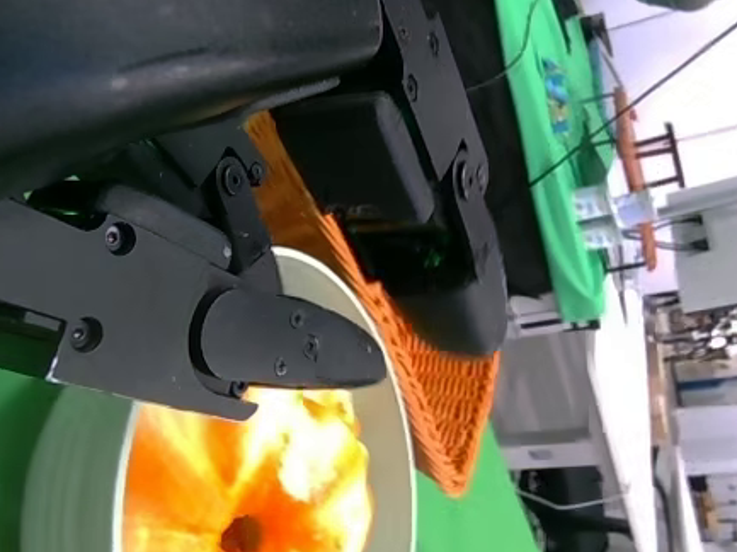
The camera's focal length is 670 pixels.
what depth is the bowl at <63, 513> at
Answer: about 21.0cm
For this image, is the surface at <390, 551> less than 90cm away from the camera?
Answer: yes
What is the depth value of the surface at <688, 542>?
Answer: about 225.6cm
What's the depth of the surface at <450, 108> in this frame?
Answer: about 13.2cm
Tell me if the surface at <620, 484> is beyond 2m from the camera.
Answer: no
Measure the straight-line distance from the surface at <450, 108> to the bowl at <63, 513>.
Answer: about 17.2cm
